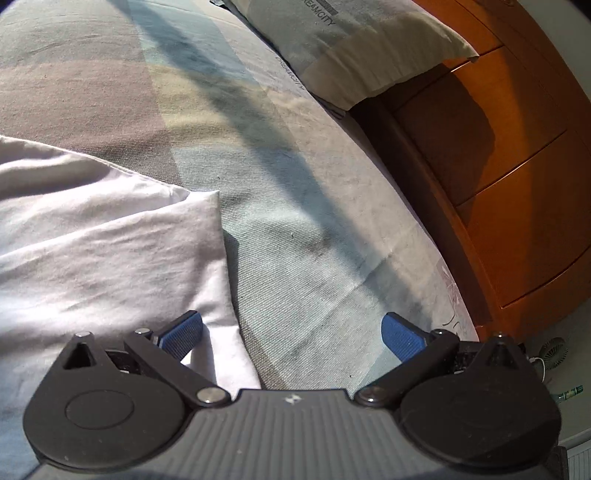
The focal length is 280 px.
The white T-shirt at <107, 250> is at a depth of 129 mm.
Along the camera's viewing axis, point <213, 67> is 299 mm out.
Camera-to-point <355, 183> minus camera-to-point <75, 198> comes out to 241 mm.
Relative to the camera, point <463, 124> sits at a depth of 467 mm.
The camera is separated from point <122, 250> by 135 mm.
